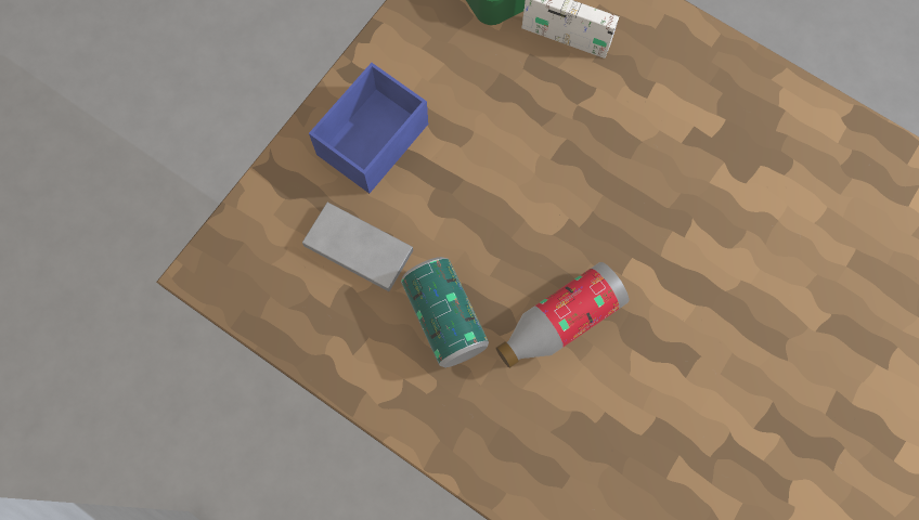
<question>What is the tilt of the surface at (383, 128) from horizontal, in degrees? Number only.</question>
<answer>0</answer>
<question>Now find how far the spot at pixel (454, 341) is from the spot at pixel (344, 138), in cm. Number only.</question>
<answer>33</answer>
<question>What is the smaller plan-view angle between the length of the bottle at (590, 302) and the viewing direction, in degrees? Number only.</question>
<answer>55</answer>
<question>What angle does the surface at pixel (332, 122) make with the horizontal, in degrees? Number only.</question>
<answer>90</answer>
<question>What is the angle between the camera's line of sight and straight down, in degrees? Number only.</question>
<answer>16</answer>
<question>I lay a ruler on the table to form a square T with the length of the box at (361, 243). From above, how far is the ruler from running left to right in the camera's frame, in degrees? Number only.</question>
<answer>62</answer>
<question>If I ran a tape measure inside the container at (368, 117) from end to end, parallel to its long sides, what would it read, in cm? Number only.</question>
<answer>12</answer>
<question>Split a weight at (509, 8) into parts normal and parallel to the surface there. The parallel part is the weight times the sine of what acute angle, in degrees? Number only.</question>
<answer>90</answer>
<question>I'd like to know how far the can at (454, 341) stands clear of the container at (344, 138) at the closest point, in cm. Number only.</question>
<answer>13</answer>
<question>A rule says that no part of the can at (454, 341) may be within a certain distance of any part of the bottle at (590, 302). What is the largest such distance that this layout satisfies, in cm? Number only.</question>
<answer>1</answer>
